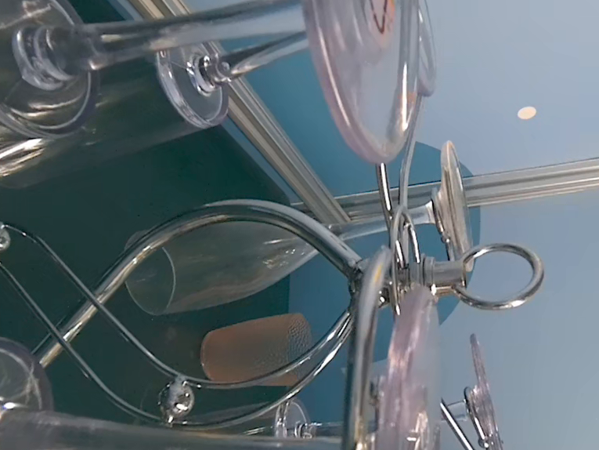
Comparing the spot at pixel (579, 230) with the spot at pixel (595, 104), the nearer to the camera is the spot at pixel (595, 104).
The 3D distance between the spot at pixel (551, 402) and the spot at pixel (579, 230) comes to 26 centimeters.
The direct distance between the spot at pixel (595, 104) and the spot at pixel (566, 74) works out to 9 centimeters.
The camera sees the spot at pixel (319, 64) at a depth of 10 centimeters.
